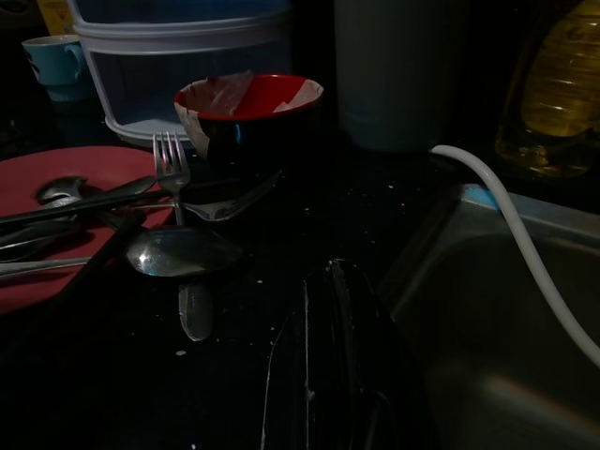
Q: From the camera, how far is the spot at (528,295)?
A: 12.6 in.
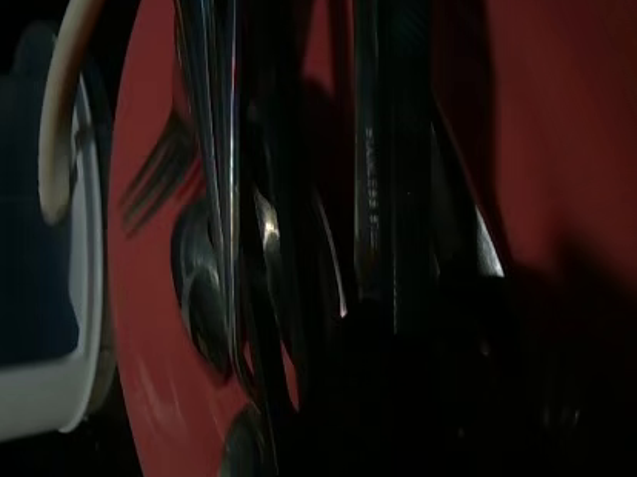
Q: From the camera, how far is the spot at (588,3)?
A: 3.5 in.
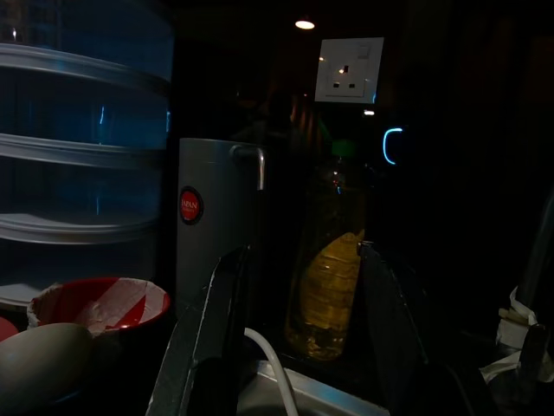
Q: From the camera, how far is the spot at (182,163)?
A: 17.7 in.
